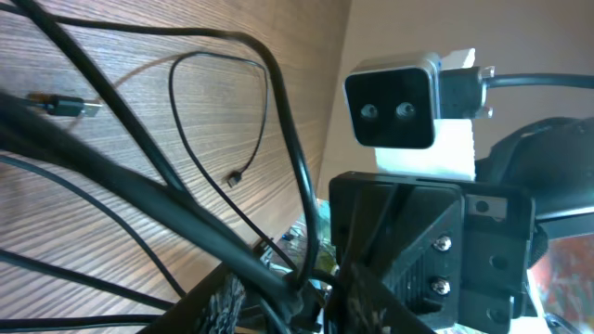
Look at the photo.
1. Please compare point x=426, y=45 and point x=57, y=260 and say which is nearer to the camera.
Point x=57, y=260.
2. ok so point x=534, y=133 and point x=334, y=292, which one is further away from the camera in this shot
Point x=534, y=133.
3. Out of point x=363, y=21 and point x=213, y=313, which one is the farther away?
Point x=363, y=21.
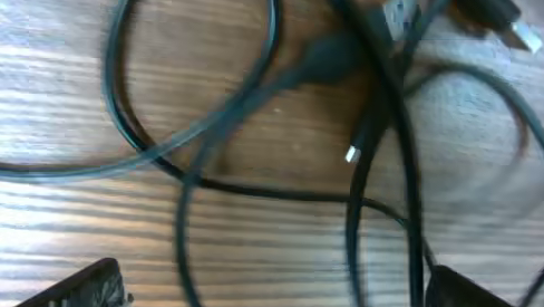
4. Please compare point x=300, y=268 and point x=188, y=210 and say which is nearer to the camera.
Point x=188, y=210.
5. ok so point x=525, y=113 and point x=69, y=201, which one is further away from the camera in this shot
Point x=525, y=113.
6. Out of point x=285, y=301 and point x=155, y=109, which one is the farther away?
Point x=285, y=301.
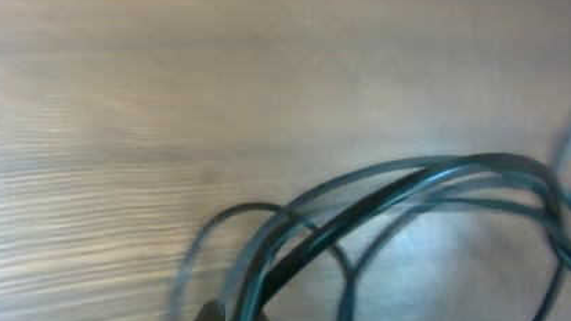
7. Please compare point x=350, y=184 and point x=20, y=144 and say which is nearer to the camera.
Point x=20, y=144.
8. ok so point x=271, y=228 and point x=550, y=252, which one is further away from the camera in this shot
Point x=550, y=252.
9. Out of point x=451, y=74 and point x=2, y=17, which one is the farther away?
Point x=451, y=74.
